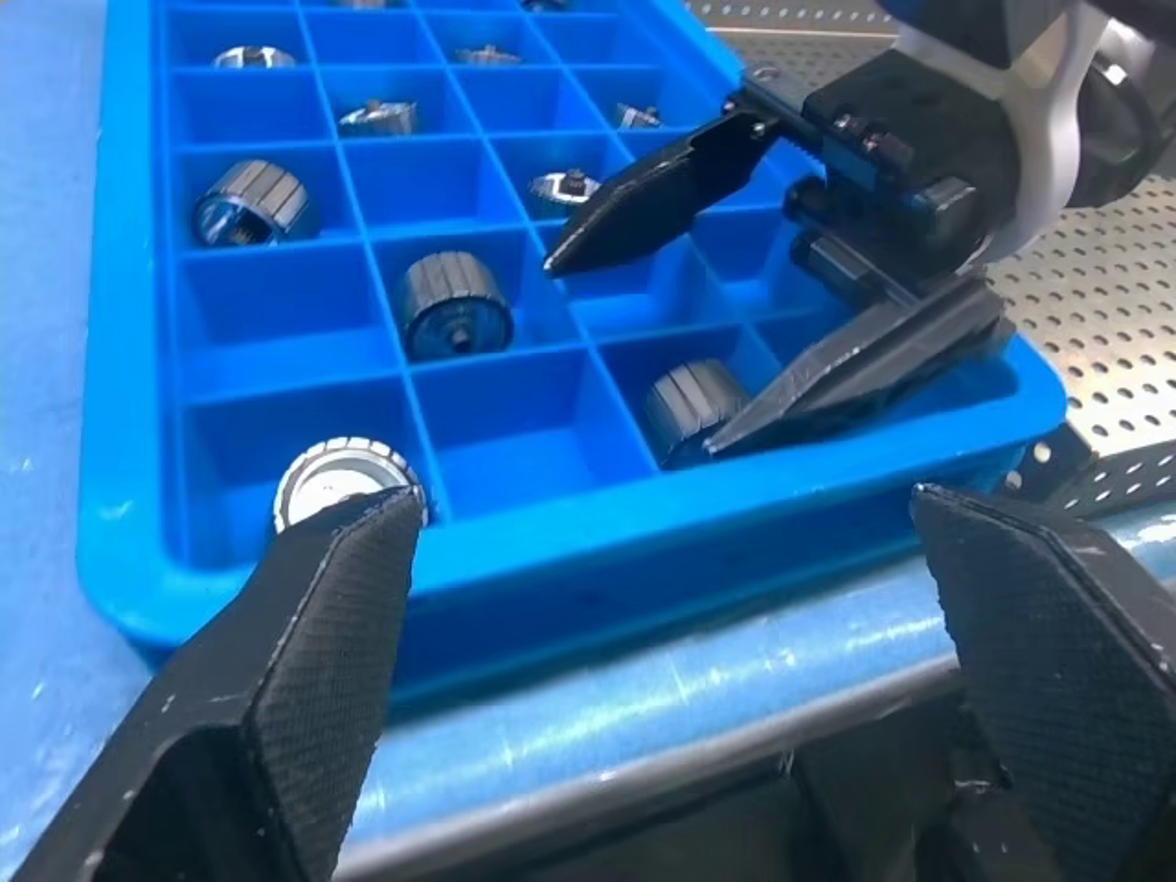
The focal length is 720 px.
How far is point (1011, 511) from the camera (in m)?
0.09
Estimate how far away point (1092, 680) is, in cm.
6.9
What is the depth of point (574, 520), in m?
0.15
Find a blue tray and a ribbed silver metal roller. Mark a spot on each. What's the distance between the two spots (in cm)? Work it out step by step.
Blue tray: at (239, 357), depth ≈ 22.9 cm
Ribbed silver metal roller: at (260, 206), depth ≈ 23.1 cm
Offset in the image plane ≈ 4.9 cm
Depth offset = 23.1 - 22.9 = 0.2 cm
Distance = √(offset in the image plane² + depth offset²) = √(4.9² + 0.2²) = 4.9 cm
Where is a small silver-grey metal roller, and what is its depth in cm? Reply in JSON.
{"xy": [695, 395], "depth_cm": 21.5}
